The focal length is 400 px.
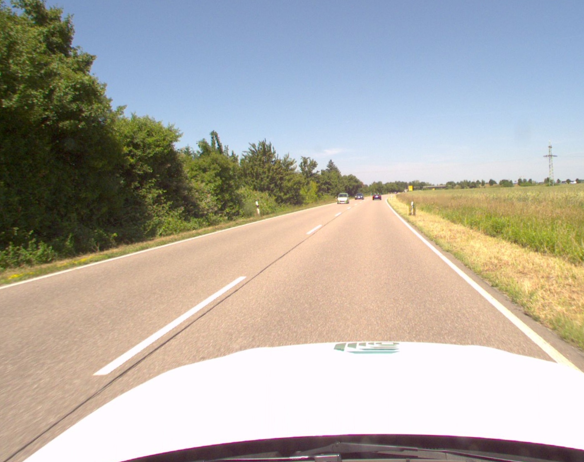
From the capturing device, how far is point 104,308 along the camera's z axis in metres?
6.18

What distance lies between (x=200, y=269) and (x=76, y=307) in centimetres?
278

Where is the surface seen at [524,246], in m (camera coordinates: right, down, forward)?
(6.07, 0.45, 9.67)

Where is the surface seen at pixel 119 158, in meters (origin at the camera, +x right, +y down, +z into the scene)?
(-6.70, -2.96, 17.43)

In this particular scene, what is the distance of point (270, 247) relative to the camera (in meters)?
12.0

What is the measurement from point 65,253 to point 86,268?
12.5 feet

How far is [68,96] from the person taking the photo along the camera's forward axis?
12.4 meters

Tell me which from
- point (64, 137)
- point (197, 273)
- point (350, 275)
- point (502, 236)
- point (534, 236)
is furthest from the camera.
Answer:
point (64, 137)

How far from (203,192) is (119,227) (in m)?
7.45

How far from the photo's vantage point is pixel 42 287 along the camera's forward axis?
7872 mm

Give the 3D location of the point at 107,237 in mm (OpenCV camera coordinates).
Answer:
(-5837, 143, 14500)

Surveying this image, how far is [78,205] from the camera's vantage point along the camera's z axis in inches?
595

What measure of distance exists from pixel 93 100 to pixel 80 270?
648 cm

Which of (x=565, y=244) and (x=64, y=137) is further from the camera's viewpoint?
(x=64, y=137)

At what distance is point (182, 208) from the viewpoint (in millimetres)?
20919

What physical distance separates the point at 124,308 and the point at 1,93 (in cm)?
843

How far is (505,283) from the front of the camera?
6.02 meters

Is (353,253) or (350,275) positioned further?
(353,253)

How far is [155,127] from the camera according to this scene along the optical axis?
64.9ft

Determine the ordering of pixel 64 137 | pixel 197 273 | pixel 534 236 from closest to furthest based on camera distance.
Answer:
pixel 197 273, pixel 534 236, pixel 64 137

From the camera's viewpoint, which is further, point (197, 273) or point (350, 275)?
point (197, 273)

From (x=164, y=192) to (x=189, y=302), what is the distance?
1604 cm

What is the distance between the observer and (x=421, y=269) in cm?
768
